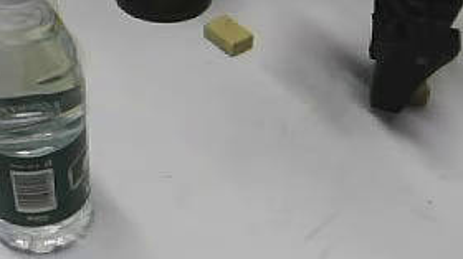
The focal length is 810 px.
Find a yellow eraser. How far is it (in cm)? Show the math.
Location: (225, 33)
Opposite edges: (210, 22), (247, 49)
Span in pixels = √((247 - 210)² + (49 - 22)²) = 46 px
Physical span ≈ 3.5 cm
Depth = focal length × physical span / span in pixels = 810 × 3.5 / 46 = 61.6 cm
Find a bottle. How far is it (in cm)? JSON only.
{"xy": [23, 83], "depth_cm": 37.2}
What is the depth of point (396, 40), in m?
0.494
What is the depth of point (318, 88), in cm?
56.8
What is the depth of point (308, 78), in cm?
57.5
